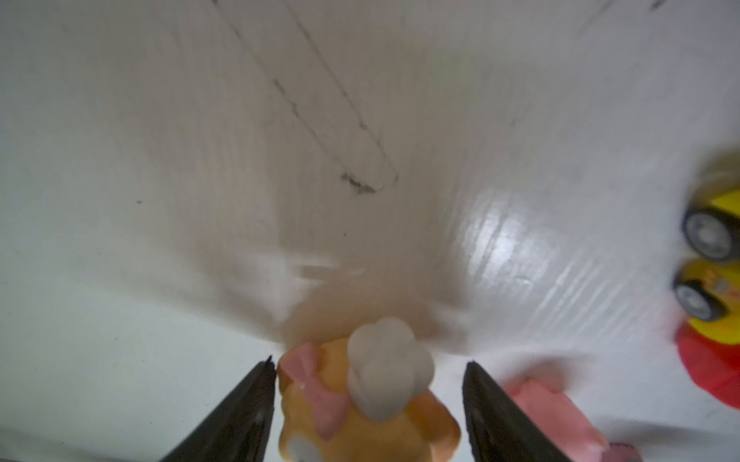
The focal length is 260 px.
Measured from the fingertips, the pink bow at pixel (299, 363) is one inch away.
